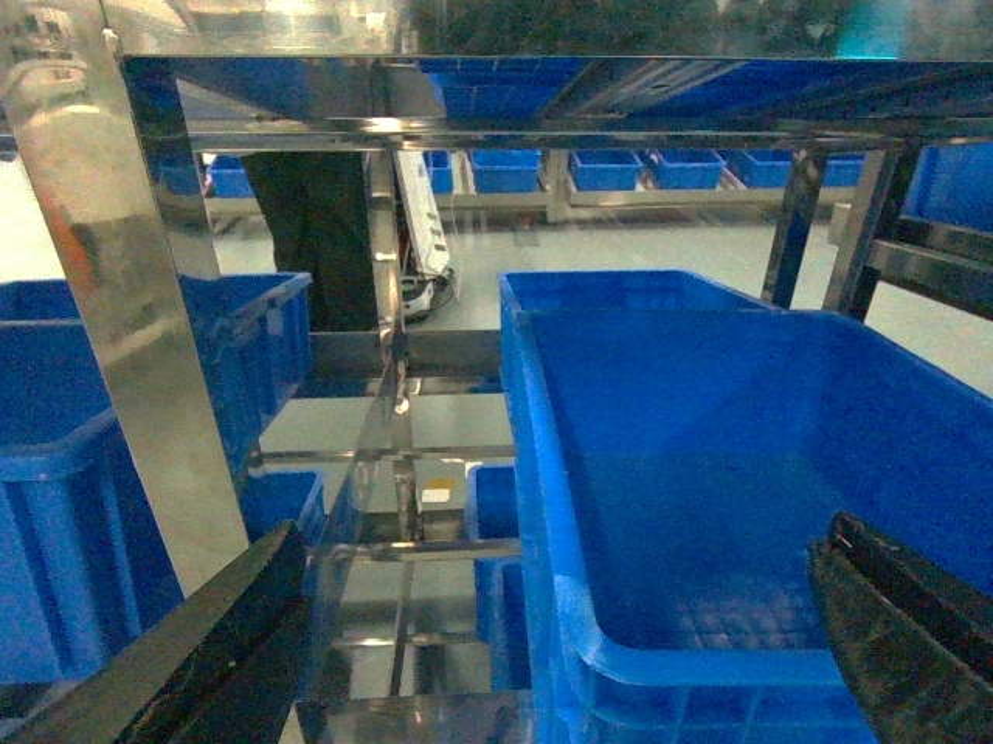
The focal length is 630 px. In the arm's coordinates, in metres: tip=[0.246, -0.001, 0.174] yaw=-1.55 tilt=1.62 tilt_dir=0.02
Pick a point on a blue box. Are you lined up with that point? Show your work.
Blue box: at (87, 580)
Going straight down, the gripper lands: below the picture
Gap right in the picture ≈ -0.259 m
Gap up in the picture ≈ 0.203 m
Picture right, in the arm's axes = (cos(yaw), sin(yaw)) = (cos(-1.55), sin(-1.55)) = (0.021, -1.000)
Picture up, in the arm's axes = (-sin(yaw), cos(yaw)) = (1.000, 0.021)
Move = gap right × picture right + gap up × picture up = -0.259 × (0.021, -1.000) + 0.203 × (1.000, 0.021) = (0.198, 0.263) m
New position = tip + move = (0.246, -0.001) + (0.198, 0.263) = (0.444, 0.262) m
Distance to move = √(0.198² + 0.263²) = 0.329 m
Lined up (within 0.02 m)? 0.329 ≥ 0.02, so no
